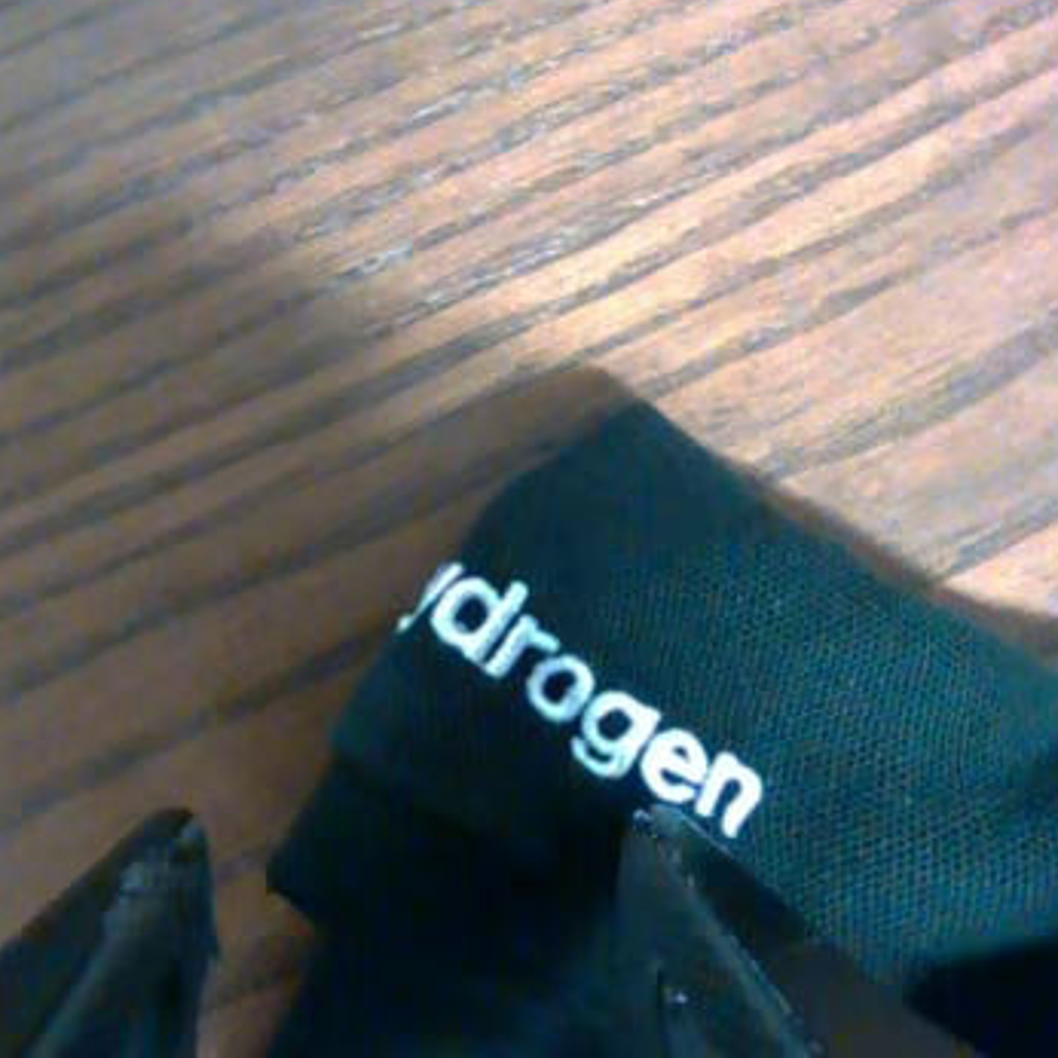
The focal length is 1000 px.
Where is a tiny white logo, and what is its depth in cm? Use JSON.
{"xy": [490, 631], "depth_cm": 10.1}
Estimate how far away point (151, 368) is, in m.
0.114
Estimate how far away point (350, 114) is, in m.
0.119
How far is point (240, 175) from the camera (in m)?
0.117
